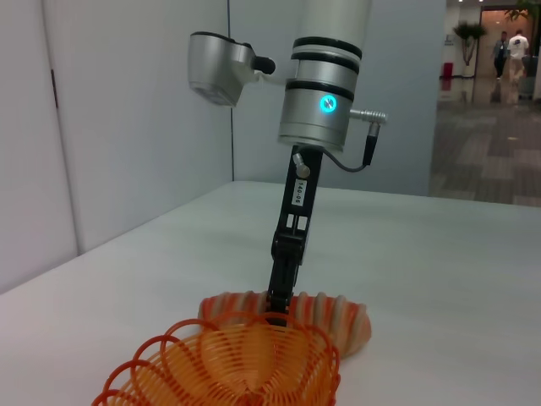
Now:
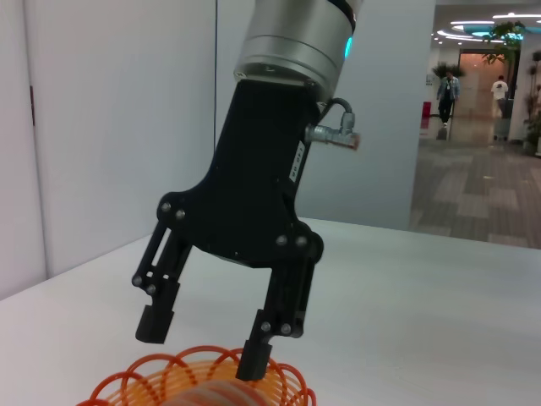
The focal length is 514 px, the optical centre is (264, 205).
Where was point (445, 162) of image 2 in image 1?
[468, 125]
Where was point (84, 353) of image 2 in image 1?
[122, 322]
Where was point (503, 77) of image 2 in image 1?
[524, 33]
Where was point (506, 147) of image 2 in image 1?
[531, 106]
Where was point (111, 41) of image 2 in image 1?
[129, 21]
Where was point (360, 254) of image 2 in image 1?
[382, 220]
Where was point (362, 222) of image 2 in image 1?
[383, 189]
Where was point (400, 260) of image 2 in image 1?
[421, 225]
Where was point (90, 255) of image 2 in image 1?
[120, 231]
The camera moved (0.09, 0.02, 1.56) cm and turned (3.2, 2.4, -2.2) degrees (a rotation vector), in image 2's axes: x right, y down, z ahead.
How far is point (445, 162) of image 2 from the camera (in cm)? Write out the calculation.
Same point in image 1: (468, 125)
Lens distortion: small
Without the rotation = (468, 125) rotated by (-3.2, -2.4, 2.2) degrees = (445, 162)
Disparity in x = 445 − 445 = 0 px, too small to triangulate
Depth by eye ≈ 368.2 cm
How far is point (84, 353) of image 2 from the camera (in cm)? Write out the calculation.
Same point in image 1: (122, 322)
Lens distortion: small
Without the rotation = (122, 322) rotated by (-3.2, -2.4, 2.2) degrees = (91, 348)
Disparity in x = 91 − 84 = 7 px, too small to triangulate
Depth by eye ≈ 42.7 cm
